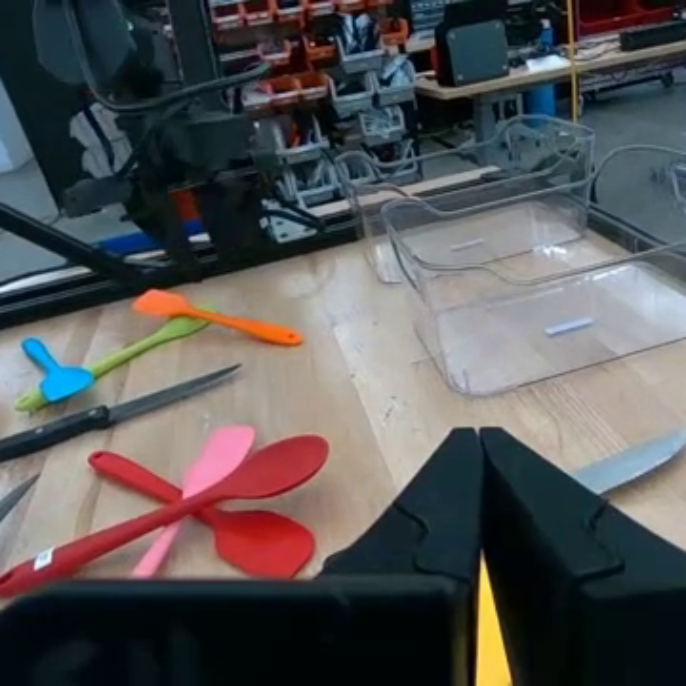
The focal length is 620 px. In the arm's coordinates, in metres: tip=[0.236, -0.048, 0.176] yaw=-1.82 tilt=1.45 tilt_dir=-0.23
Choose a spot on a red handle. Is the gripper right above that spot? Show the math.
Red handle: at (54, 564)
Going straight down, the gripper lands: below the picture
Offset right in the picture ≈ -0.244 m
Offset up in the picture ≈ 0.158 m
Picture right, in the arm's axes = (cos(yaw), sin(yaw)) = (cos(-1.82), sin(-1.82)) = (-0.247, -0.969)
Picture up, in the arm's axes = (-sin(yaw), cos(yaw)) = (0.969, -0.247)
Move = offset right × picture right + offset up × picture up = -0.244 × (-0.247, -0.969) + 0.158 × (0.969, -0.247) = (0.213, 0.197) m
New position = tip + move = (0.236, -0.048) + (0.213, 0.197) = (0.449, 0.149) m
Length of the move = √(0.213² + 0.197²) = 0.290 m
Lined up (within 0.02 m)? 0.290 ≥ 0.02, so no
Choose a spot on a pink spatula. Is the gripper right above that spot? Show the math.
Pink spatula: at (227, 446)
Going straight down, the gripper lands: below the picture
Offset right in the picture ≈ -0.165 m
Offset up in the picture ≈ 0.245 m
Picture right, in the arm's axes = (cos(yaw), sin(yaw)) = (cos(-1.82), sin(-1.82)) = (-0.247, -0.969)
Picture up, in the arm's axes = (-sin(yaw), cos(yaw)) = (0.969, -0.247)
Move = offset right × picture right + offset up × picture up = -0.165 × (-0.247, -0.969) + 0.245 × (0.969, -0.247) = (0.278, 0.099) m
New position = tip + move = (0.236, -0.048) + (0.278, 0.099) = (0.514, 0.051) m
Length of the move = √(0.278² + 0.099²) = 0.295 m
Lined up (within 0.02 m)? 0.295 ≥ 0.02, so no
